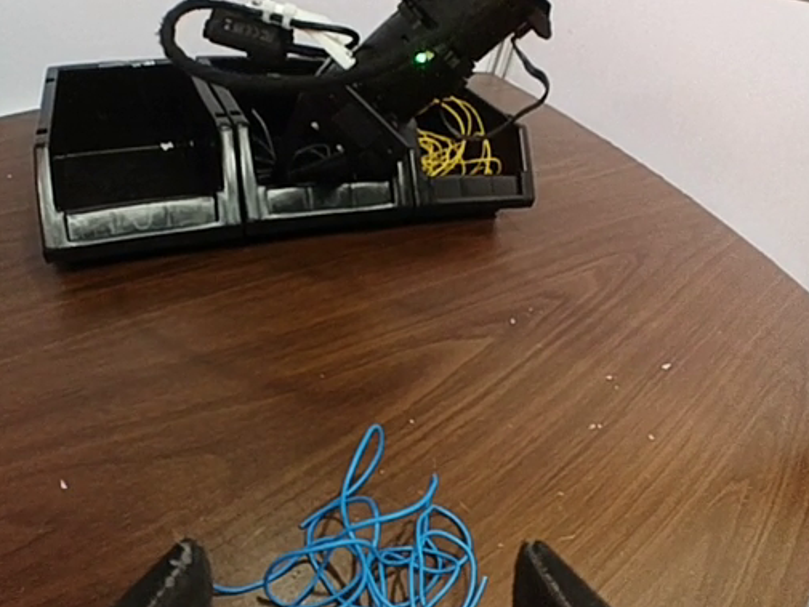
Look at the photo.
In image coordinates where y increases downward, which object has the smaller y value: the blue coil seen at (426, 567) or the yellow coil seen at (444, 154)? The yellow coil.
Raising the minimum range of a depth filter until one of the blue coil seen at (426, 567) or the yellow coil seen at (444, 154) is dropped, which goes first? The blue coil.
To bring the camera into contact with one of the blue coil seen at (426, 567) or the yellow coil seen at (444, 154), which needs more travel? The yellow coil.
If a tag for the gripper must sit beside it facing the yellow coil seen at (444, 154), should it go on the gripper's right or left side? Right.
